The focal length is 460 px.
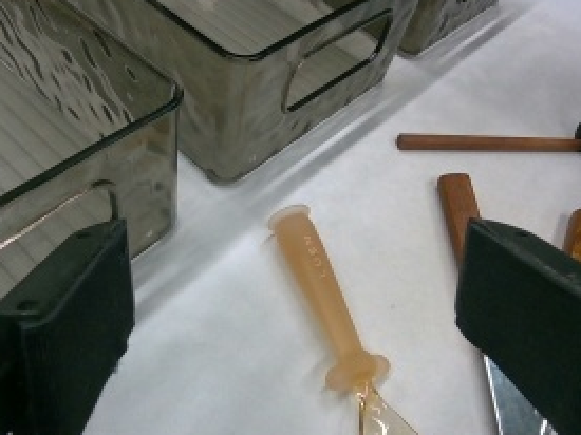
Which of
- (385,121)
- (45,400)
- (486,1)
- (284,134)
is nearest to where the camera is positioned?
(45,400)

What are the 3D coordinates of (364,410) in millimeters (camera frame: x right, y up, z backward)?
(28, -74, -178)

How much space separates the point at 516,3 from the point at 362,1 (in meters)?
0.271

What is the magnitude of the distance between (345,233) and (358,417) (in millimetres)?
85

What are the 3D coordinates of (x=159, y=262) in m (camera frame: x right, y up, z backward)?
(-0.057, -0.020, -0.198)

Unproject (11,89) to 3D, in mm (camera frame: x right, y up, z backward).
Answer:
(-150, 69, -236)

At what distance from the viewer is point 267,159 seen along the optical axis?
9.51 inches

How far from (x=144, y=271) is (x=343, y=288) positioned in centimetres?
8.8

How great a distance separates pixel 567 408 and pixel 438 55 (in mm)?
306

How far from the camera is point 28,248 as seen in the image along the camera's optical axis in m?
0.185

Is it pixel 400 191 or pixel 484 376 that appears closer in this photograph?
pixel 484 376

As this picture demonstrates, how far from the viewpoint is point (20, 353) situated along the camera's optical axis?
0.061 meters

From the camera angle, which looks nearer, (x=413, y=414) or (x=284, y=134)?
(x=413, y=414)

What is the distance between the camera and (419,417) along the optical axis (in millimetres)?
181

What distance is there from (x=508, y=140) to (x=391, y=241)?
118 mm

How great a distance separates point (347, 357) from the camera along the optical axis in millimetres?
181

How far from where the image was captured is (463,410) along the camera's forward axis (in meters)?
0.186

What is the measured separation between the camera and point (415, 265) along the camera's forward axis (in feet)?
0.736

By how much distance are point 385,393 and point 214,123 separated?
133 mm

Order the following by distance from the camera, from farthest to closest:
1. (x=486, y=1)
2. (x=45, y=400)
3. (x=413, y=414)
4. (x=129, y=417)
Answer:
(x=486, y=1), (x=413, y=414), (x=129, y=417), (x=45, y=400)

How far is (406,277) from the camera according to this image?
21.9cm

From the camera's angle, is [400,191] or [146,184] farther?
[400,191]

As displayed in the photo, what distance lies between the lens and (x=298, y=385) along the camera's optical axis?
0.179 meters
